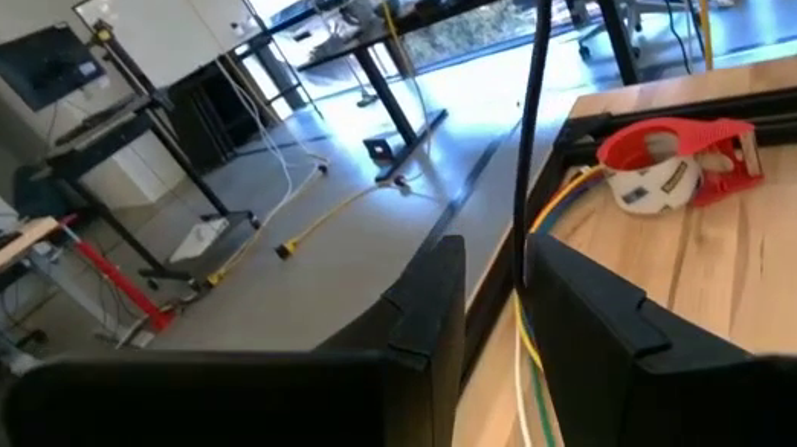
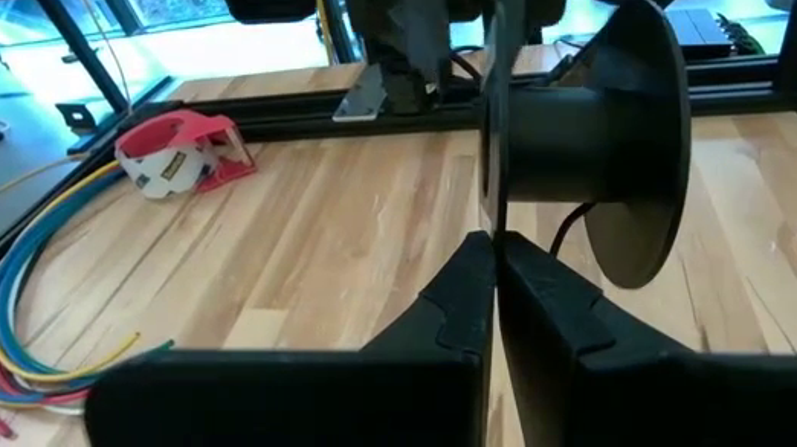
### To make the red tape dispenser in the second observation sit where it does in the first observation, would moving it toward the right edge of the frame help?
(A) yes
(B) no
(A)

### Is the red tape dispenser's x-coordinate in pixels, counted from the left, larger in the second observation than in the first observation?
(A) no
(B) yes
(A)

